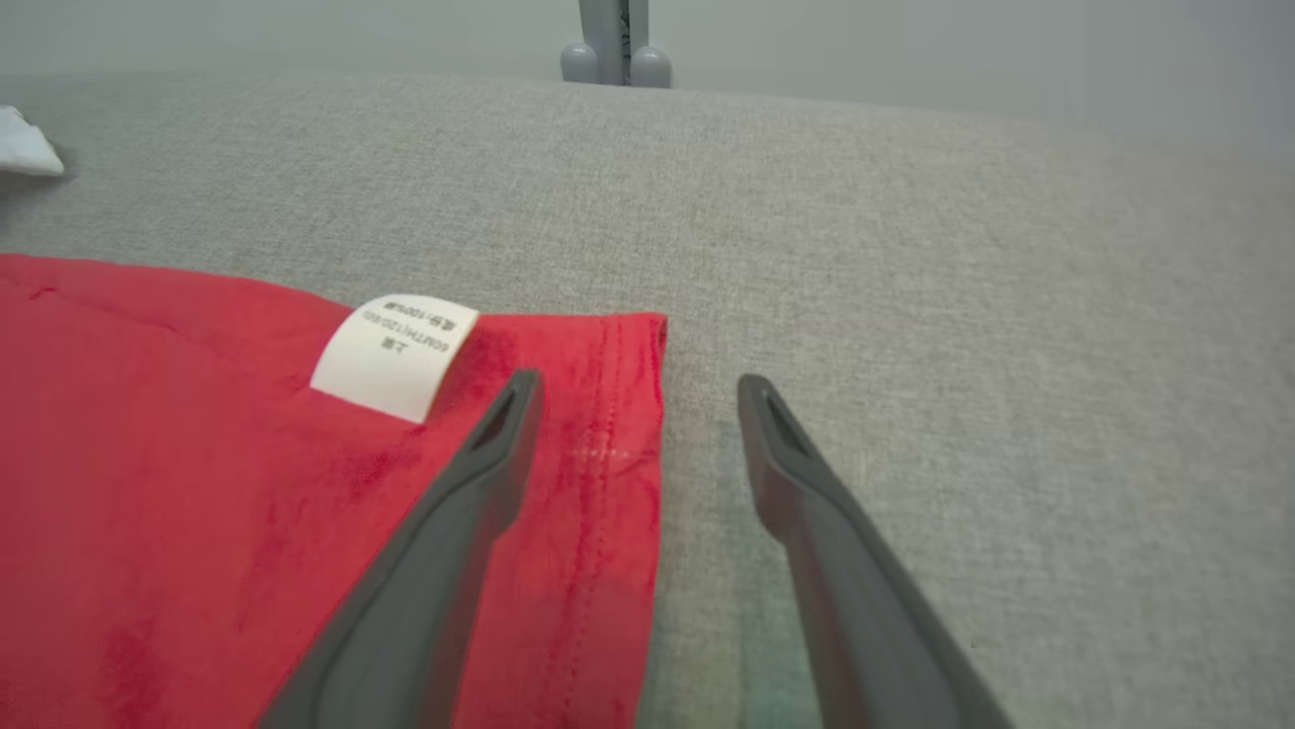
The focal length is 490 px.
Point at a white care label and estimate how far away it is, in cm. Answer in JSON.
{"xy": [394, 354], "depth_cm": 10.7}
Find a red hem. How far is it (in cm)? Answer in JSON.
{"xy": [607, 426], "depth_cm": 11.6}
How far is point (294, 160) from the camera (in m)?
0.187
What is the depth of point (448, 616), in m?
0.061
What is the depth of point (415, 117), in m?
0.204
